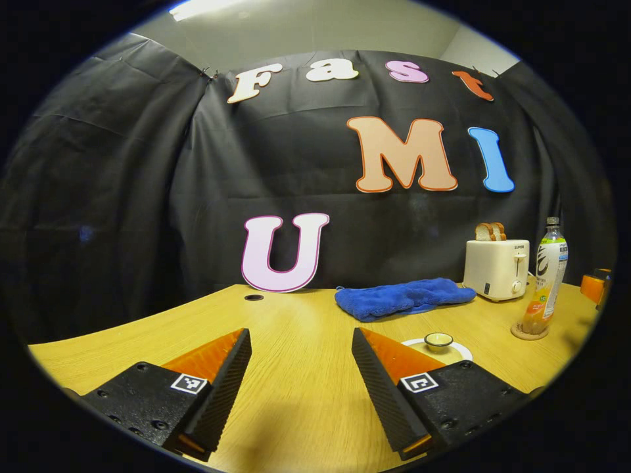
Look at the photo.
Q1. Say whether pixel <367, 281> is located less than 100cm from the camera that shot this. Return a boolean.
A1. True

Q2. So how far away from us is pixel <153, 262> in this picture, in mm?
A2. 537mm

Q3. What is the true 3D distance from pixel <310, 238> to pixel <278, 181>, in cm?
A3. 25cm

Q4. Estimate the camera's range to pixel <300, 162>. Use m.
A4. 0.68m

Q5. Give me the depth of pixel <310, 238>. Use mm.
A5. 679mm

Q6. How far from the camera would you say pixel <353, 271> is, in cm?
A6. 67cm

